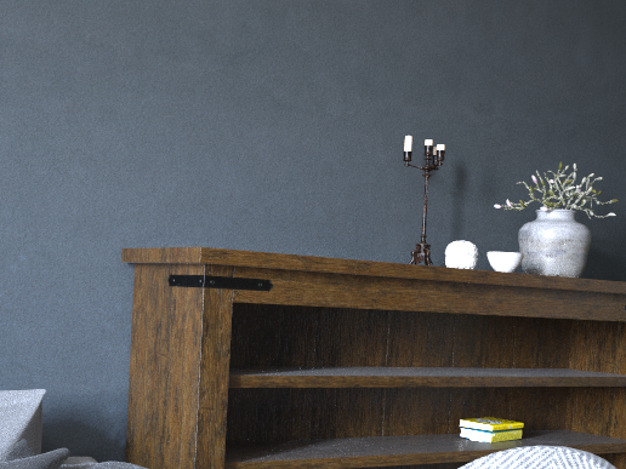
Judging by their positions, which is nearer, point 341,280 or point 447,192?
point 341,280

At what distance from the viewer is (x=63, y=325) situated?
116 inches

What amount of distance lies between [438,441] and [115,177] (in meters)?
1.34

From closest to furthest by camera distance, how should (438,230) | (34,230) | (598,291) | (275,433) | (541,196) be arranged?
(34,230) → (275,433) → (598,291) → (438,230) → (541,196)

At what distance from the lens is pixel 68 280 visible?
9.69ft

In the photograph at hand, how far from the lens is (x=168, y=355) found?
285 centimetres

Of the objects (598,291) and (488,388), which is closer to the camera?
(598,291)

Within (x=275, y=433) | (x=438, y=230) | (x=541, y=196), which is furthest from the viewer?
(x=541, y=196)

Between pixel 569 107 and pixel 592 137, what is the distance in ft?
0.55

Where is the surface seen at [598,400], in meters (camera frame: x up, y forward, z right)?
(-0.61, 3.92, 1.05)

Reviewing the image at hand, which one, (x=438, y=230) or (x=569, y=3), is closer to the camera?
(x=438, y=230)

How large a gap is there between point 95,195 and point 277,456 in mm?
883

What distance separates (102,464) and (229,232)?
42.5 inches

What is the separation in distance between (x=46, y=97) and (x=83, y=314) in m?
0.59

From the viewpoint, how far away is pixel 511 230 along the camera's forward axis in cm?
394

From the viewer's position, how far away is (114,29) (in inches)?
120

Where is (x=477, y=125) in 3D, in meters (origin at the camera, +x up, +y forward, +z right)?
(0.38, 3.85, 0.58)

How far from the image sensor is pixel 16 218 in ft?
9.43

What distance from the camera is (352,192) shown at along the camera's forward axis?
3.52 metres

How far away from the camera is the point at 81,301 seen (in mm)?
2973

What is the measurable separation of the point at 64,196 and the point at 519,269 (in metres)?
1.77

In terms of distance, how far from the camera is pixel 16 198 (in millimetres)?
2877

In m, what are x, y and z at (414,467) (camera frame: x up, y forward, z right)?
(-0.79, 3.60, 0.34)
